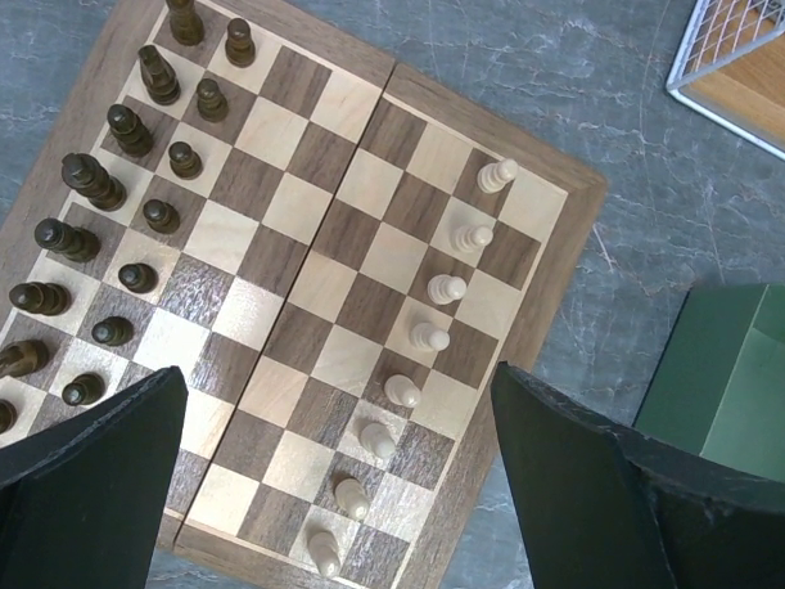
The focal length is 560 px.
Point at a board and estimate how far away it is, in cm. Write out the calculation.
Position in the image: (326, 202)
Edge pixels: (162, 526), (366, 47)
Span in the image = sqrt((366 - 162)^2 + (526 - 47)^2) = 521 px
Physical span: about 27.6 cm
Distance from the camera = focal length * physical span / span in the image = 560 * 27.6 / 521 = 29.7 cm
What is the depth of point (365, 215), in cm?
30.1
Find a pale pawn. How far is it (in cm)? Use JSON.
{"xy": [497, 174], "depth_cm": 29.2}
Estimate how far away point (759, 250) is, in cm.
37.0
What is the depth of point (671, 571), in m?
0.069
